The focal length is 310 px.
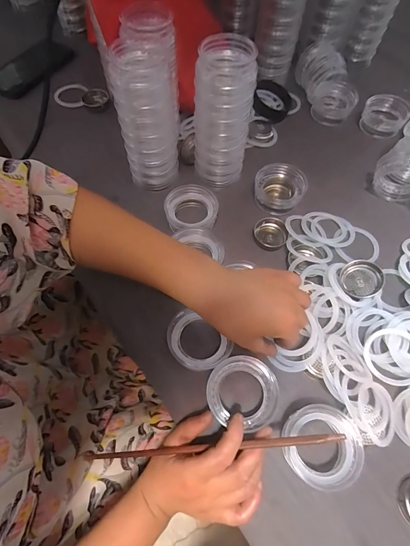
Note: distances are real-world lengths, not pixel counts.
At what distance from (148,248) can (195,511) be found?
0.783 ft

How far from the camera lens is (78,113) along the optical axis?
1.804 feet

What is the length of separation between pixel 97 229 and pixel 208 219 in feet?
0.544

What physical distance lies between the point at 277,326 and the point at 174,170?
0.275 metres

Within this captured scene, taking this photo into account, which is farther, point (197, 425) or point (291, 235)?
point (291, 235)

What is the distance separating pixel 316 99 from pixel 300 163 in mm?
140

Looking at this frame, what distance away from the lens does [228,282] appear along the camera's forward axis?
26.1cm

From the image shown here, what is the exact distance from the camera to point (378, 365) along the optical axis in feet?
1.092

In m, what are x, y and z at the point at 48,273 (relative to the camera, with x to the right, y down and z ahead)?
(-0.160, 0.001, 0.308)

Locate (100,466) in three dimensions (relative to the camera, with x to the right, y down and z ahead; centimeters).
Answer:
(-13.2, 24.5, 37.6)

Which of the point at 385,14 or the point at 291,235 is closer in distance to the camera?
the point at 291,235

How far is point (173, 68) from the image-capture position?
0.393 meters

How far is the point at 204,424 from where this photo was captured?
28.4cm

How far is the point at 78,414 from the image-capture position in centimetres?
42.9

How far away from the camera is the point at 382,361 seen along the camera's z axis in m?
0.335

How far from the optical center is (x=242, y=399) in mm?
317

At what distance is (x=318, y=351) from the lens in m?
0.318

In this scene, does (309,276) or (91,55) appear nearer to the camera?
(309,276)

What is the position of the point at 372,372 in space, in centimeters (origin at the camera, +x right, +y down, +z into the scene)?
(17.9, 10.7, 32.9)

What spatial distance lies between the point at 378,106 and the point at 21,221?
0.558 m

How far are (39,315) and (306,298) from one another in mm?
400

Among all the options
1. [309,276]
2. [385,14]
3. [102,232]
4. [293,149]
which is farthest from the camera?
[385,14]

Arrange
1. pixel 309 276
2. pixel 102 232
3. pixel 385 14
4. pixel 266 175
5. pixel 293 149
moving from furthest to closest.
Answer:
1. pixel 385 14
2. pixel 293 149
3. pixel 266 175
4. pixel 309 276
5. pixel 102 232
